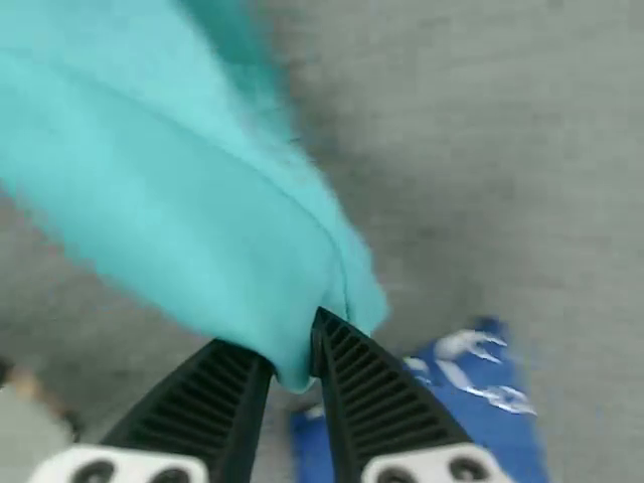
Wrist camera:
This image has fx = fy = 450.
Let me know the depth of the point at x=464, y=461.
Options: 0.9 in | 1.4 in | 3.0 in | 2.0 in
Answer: 3.0 in
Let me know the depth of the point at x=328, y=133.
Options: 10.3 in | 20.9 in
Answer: 10.3 in
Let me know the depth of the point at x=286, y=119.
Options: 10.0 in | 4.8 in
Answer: 10.0 in
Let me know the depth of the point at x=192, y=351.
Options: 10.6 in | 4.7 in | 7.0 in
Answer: 10.6 in
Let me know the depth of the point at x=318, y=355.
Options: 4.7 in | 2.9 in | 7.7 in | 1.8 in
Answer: 4.7 in
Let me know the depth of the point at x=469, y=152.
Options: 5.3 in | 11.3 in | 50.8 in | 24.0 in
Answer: 11.3 in
